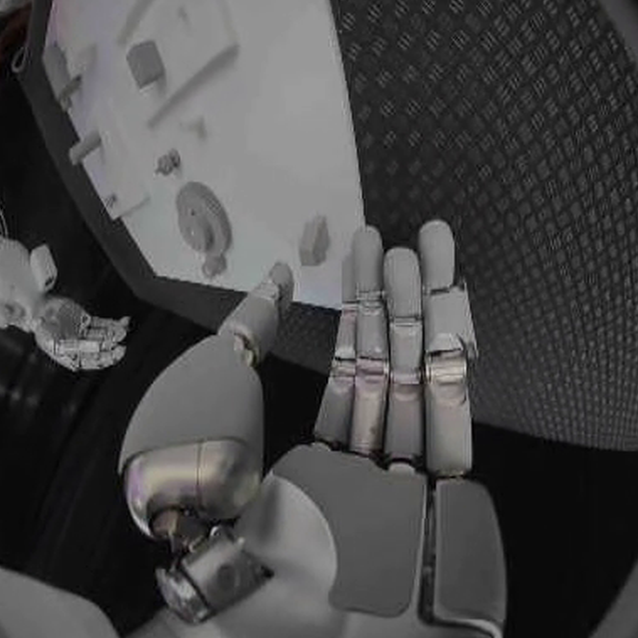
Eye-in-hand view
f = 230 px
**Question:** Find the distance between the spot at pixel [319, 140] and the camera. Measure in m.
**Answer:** 0.11 m.

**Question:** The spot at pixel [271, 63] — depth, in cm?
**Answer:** 9 cm.

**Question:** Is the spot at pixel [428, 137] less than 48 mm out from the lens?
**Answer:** No.

